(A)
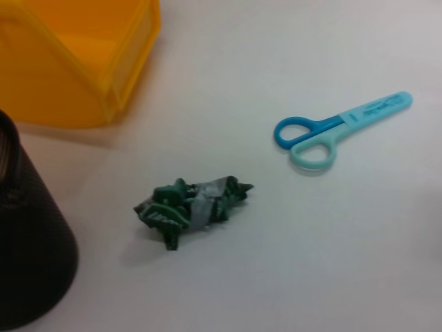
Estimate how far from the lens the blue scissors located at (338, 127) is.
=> Maybe 32.9 cm.
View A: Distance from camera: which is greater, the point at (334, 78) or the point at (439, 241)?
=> the point at (334, 78)
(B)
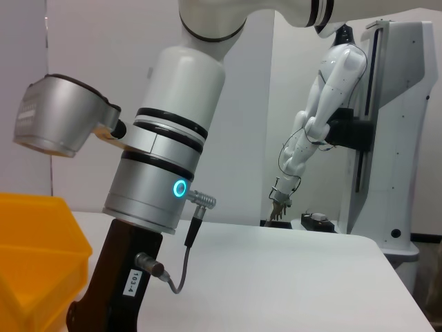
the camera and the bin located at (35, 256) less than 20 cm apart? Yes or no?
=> No.
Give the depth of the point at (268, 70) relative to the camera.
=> Estimated at 72.5 cm.
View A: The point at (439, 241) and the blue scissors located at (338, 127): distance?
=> Roughly 10.8 cm.
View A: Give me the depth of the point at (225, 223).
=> Close to 28.5 cm.
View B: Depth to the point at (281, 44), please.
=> 243.5 cm.
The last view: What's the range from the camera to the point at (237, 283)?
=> 55.2 cm.
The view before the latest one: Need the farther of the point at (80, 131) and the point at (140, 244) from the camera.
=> Looks like the point at (80, 131).
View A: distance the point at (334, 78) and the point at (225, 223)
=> Straight line: 17.9 cm.
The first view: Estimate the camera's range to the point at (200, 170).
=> Looks like 31.3 cm.
